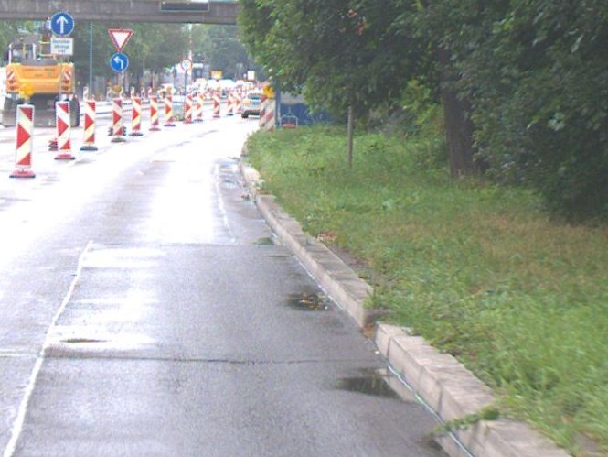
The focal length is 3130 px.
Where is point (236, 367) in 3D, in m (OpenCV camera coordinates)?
(-0.36, 0.74, 16.81)

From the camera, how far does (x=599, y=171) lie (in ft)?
91.2

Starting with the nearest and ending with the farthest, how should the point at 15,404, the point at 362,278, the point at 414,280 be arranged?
the point at 15,404 < the point at 414,280 < the point at 362,278

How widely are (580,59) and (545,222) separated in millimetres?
1440

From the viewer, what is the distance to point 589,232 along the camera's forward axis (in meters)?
26.0

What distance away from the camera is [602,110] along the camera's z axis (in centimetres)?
2764

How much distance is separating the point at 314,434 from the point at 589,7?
1298 centimetres

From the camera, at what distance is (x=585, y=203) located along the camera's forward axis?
28.3m

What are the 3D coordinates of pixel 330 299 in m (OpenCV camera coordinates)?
(0.18, 0.48, 21.78)

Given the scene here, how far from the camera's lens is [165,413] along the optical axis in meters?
14.4

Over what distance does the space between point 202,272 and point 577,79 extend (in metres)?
4.39

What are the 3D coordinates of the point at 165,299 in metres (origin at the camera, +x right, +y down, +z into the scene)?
(-0.95, 0.48, 21.67)

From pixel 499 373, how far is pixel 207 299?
22.0 feet

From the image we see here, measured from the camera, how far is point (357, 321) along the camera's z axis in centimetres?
1992

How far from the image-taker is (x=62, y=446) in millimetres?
13120

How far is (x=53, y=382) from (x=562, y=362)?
290cm

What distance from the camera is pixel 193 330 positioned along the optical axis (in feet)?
62.7

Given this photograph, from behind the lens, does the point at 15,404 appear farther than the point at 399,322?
No

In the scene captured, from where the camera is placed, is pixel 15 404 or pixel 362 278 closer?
pixel 15 404

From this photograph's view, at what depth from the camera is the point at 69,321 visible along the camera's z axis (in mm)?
19728

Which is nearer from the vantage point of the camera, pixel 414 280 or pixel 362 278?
pixel 414 280

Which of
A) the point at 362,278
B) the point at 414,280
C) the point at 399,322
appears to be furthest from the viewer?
the point at 362,278

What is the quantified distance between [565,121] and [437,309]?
9.00 metres
